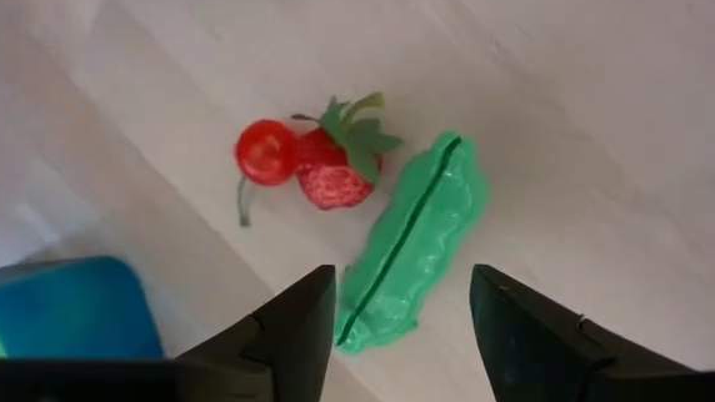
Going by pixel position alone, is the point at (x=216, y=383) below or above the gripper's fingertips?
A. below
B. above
A. below
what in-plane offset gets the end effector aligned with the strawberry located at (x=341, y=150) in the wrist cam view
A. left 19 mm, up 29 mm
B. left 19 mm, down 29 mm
A. left 19 mm, up 29 mm
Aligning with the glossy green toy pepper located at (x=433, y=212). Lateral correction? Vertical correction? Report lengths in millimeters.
Right 9 mm, up 14 mm.
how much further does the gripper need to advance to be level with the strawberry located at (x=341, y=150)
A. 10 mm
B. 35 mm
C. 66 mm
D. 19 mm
B. 35 mm
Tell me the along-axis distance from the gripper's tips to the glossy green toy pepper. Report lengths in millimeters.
18 mm.
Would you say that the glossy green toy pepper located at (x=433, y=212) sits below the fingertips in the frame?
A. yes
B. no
B. no
